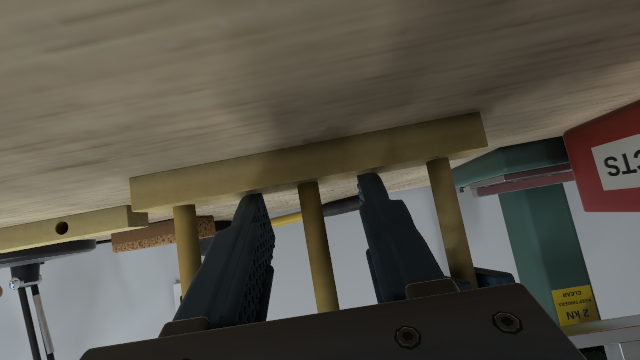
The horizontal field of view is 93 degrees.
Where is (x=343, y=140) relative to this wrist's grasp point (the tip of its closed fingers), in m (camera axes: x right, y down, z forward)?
(0.013, -0.031, -0.020)

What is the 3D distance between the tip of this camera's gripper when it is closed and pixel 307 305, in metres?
0.527

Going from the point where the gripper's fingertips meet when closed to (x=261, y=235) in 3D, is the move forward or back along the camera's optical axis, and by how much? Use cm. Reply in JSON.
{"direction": "back", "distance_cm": 2.1}

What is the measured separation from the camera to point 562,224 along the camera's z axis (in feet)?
1.111

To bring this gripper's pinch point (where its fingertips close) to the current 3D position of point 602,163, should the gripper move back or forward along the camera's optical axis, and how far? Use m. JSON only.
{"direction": "forward", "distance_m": 0.038}

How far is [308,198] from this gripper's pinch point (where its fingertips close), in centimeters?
1.6

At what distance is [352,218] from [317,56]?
1.916ft

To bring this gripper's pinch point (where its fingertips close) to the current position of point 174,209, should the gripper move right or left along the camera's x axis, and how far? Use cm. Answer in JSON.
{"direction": "left", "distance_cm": 6.5}

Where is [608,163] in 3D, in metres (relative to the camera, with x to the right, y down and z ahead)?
(0.175, -0.010, 0.186)

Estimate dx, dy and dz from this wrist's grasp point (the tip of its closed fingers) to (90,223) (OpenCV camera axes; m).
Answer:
(-0.155, 0.016, 0.059)

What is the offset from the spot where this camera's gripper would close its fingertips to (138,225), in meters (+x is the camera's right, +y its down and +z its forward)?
(-0.127, 0.019, 0.067)

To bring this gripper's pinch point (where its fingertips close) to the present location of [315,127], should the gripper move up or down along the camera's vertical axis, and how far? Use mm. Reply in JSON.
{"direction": "up", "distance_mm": 33}

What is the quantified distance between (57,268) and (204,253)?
425mm

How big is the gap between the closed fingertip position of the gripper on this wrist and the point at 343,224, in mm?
492

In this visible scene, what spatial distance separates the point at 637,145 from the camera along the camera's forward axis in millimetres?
165

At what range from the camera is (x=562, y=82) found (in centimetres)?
11.2

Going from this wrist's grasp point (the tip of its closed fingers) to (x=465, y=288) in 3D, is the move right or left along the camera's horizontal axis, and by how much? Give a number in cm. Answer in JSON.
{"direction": "right", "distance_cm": 5.9}

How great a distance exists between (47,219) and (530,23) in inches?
11.24

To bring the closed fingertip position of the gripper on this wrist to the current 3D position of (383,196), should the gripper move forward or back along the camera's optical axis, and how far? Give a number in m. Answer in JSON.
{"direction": "back", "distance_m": 0.030}

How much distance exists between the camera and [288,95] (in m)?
0.082
